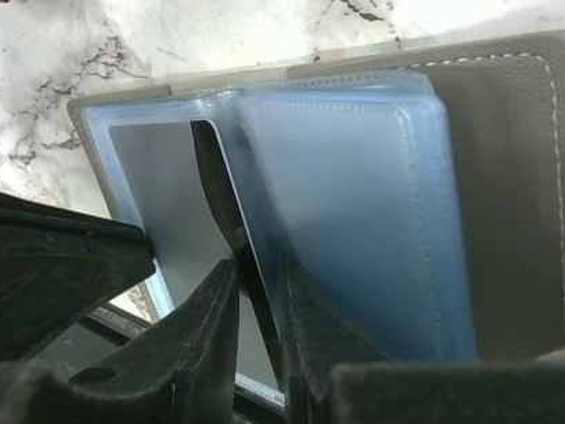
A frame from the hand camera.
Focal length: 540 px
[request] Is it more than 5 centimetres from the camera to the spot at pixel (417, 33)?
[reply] yes
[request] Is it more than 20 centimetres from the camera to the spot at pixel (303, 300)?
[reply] no
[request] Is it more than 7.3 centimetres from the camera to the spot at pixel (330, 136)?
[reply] yes
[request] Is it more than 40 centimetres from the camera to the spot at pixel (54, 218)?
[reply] no
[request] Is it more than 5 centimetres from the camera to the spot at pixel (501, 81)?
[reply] yes
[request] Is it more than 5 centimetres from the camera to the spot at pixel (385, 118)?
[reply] yes
